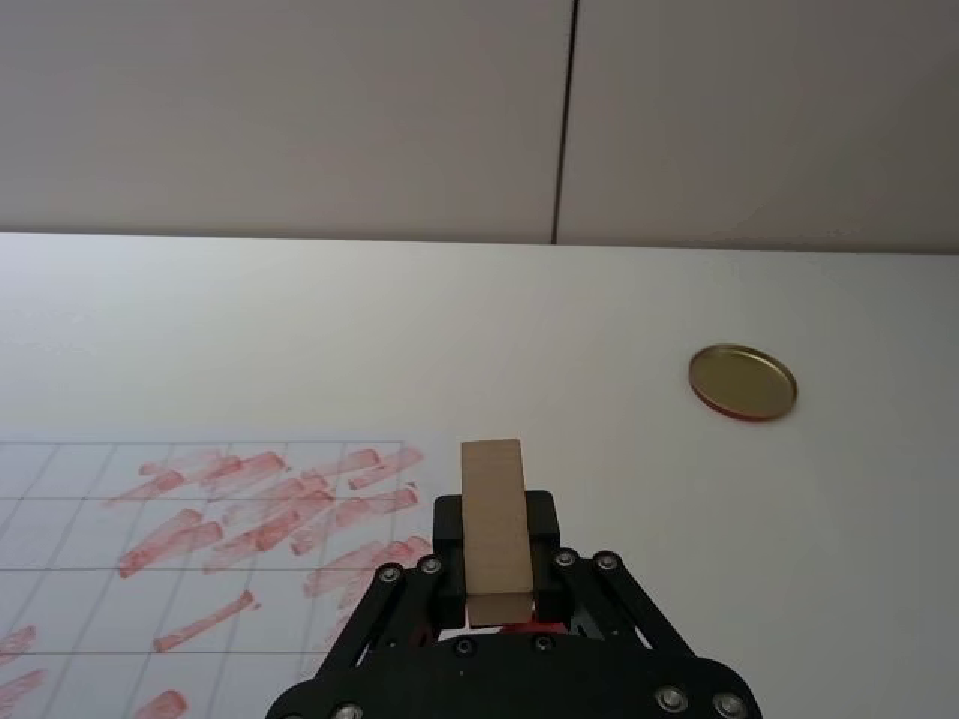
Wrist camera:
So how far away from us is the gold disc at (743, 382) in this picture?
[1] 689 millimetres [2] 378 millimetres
[2] 378 millimetres
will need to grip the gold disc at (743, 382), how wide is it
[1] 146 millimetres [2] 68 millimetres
[2] 68 millimetres
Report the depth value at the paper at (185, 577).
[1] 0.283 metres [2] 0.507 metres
[1] 0.283 metres
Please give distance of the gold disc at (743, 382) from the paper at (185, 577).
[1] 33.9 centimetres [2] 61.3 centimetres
[1] 33.9 centimetres
